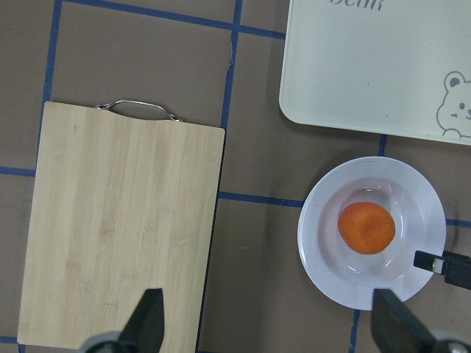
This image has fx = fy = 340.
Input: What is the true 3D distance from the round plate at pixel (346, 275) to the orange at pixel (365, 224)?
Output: That's roughly 9.4 cm.
